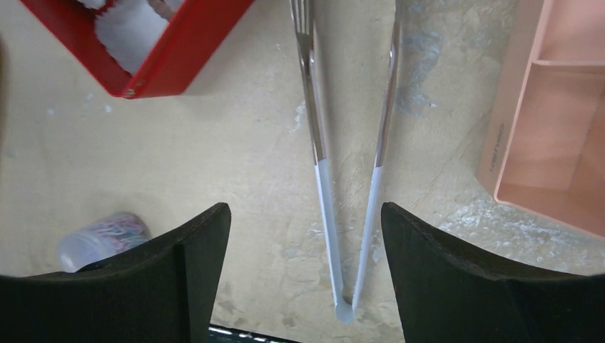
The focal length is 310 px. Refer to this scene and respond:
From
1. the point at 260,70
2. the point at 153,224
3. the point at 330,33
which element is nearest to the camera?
the point at 330,33

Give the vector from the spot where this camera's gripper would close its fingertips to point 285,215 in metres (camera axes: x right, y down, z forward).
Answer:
(-0.019, 0.020, 0.129)

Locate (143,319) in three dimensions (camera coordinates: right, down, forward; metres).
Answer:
(-0.039, 0.033, 0.072)

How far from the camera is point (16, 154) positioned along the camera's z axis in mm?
337

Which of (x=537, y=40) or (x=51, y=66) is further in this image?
(x=51, y=66)

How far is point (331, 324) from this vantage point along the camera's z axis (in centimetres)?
30.2

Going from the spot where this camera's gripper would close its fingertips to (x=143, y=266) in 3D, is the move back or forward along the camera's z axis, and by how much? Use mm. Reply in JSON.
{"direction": "back", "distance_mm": 75}

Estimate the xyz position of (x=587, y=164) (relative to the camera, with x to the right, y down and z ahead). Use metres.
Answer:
(0.185, -0.008, 0.203)

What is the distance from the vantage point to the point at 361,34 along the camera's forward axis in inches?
8.71

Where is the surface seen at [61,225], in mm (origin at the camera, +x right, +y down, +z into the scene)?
(-284, 56, 352)

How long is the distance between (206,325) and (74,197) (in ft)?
1.012

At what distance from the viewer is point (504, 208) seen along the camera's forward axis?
0.760 ft

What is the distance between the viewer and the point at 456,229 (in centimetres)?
24.5

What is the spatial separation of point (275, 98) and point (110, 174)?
0.645ft

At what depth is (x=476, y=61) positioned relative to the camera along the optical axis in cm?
20.9

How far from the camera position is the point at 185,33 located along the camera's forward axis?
20.2cm

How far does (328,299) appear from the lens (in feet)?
0.963

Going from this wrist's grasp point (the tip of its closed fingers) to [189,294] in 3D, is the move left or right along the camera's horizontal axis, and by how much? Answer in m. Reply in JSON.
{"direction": "left", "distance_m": 0.037}

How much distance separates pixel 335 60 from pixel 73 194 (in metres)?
0.312

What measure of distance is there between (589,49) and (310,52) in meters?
0.167

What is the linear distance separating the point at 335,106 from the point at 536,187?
15.7 cm

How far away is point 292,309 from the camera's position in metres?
0.307

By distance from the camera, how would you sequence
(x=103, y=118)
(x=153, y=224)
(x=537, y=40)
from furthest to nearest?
(x=153, y=224) > (x=103, y=118) > (x=537, y=40)

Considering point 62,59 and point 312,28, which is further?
point 62,59

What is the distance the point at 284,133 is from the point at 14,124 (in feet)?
0.981

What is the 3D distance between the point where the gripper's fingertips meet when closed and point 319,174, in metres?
0.109
